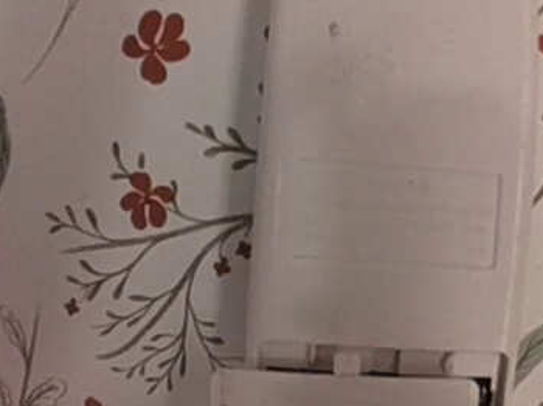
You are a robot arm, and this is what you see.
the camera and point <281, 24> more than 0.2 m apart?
no

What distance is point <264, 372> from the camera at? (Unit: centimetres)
9

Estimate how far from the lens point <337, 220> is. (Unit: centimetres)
10

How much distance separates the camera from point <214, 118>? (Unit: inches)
5

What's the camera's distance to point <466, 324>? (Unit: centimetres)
9

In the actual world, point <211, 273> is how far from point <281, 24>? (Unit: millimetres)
55

